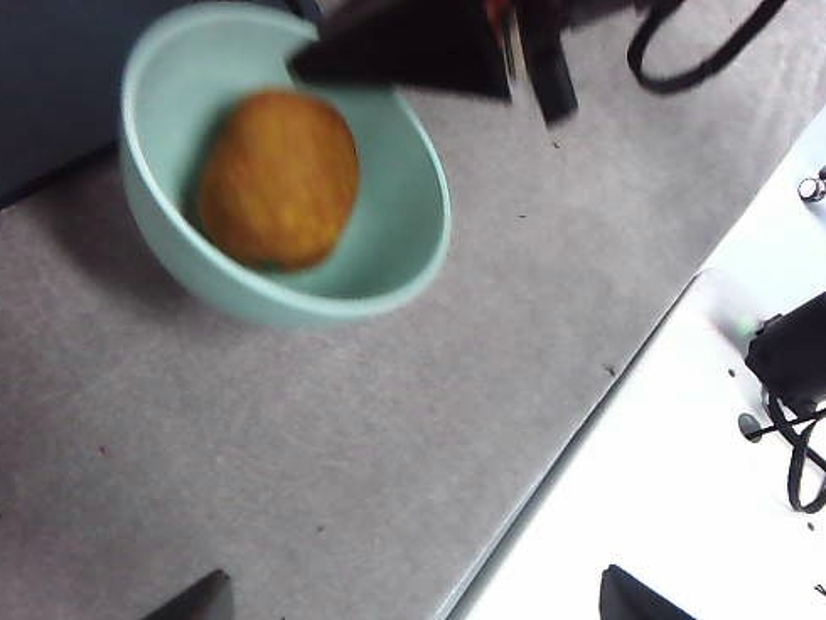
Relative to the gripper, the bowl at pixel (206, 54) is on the left.
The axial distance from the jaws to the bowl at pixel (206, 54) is 0.215m.
